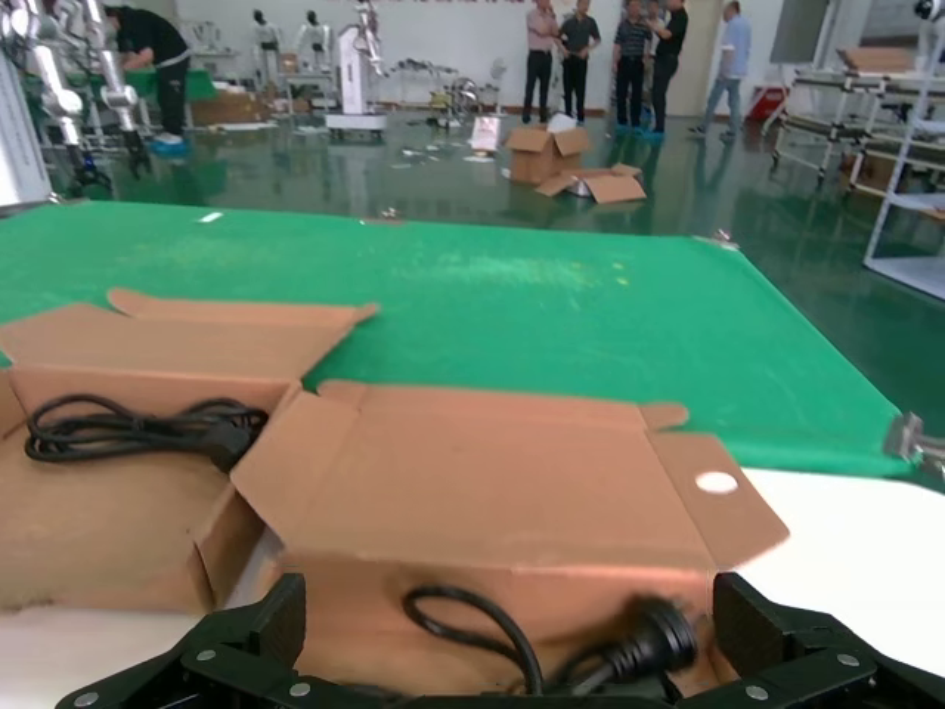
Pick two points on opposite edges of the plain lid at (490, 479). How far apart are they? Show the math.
Actual size: about 32.1 cm
Endpoints: (241, 462), (760, 498)
Apparent size = sqrt((760 - 241)^2 + (498 - 462)^2) = 520 px
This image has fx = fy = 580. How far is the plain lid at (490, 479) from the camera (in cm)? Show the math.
Depth = focal length * actual size / apparent size = 580 * 32.1 / 520 = 35.8 cm
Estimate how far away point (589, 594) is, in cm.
30.4
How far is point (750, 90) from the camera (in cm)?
549.5
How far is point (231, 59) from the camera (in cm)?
577.0
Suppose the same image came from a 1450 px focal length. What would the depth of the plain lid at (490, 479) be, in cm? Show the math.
Depth = focal length * actual size / apparent size = 1450 * 32.1 / 520 = 89.5 cm
